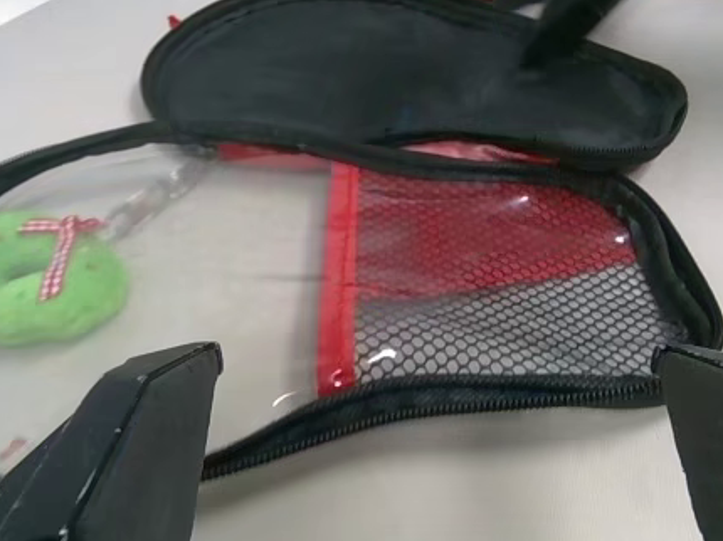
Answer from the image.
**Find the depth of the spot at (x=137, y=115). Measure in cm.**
32.2 cm

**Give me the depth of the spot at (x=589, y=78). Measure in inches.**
12.0 in

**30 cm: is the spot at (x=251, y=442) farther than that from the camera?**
No

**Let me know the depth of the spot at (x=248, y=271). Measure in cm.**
23.6 cm

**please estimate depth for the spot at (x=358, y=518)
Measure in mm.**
162 mm

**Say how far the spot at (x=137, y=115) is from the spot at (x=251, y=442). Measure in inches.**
8.3 in

